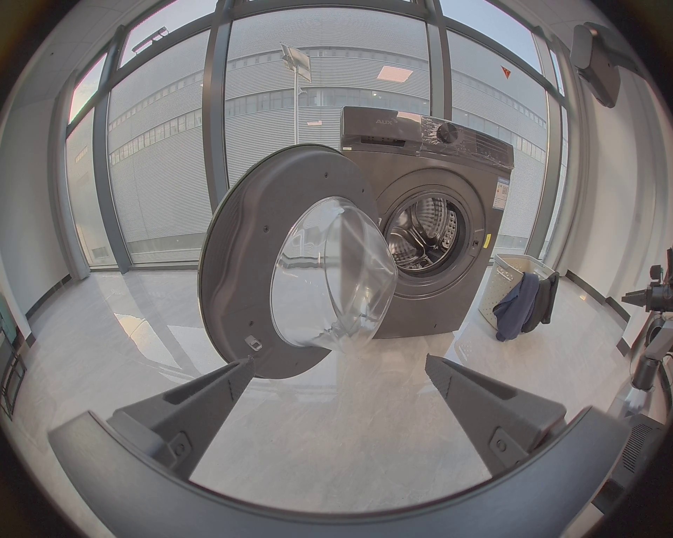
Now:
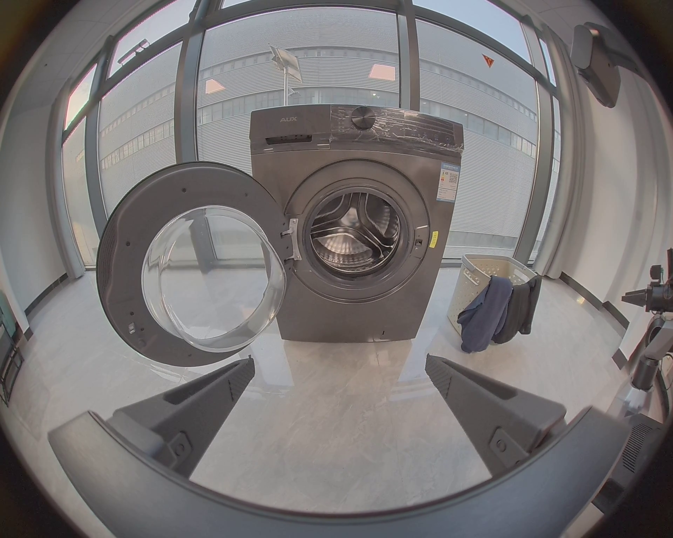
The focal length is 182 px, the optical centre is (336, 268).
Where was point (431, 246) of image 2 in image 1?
[484, 246]
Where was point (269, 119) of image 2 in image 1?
[364, 118]
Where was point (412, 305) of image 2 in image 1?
[462, 299]
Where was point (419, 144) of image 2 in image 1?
[485, 160]
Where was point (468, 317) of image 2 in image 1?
[503, 309]
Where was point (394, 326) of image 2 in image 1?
[445, 319]
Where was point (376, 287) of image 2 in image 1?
[438, 283]
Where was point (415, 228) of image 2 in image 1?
[474, 231]
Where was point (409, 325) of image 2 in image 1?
[456, 318]
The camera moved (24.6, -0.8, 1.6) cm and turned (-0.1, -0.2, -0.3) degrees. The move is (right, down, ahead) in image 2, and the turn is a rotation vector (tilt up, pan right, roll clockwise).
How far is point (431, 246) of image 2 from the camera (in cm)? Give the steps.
Same point in image 1: (484, 246)
Lens distortion: too large to triangulate
Estimated depth: about 53.6 cm
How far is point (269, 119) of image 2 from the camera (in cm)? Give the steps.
Same point in image 1: (364, 118)
Lens distortion: too large to triangulate
Estimated depth: about 36.5 cm
